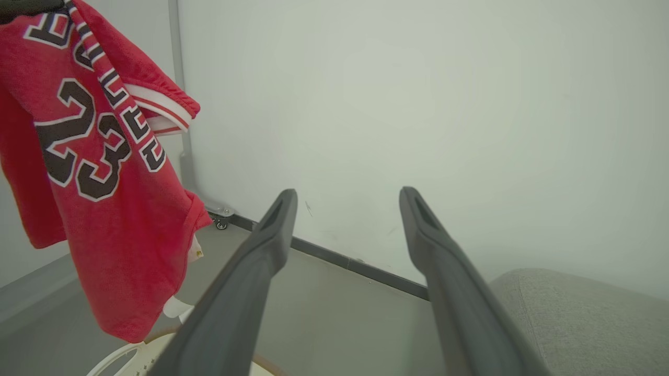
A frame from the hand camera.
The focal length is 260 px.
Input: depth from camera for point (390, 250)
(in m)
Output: 0.807 m
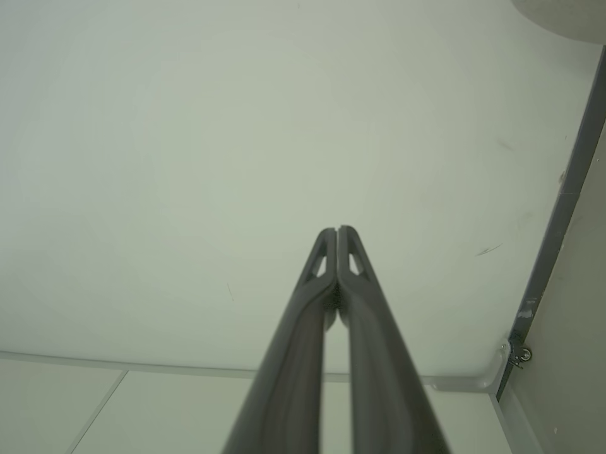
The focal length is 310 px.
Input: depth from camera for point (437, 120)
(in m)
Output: 0.654 m
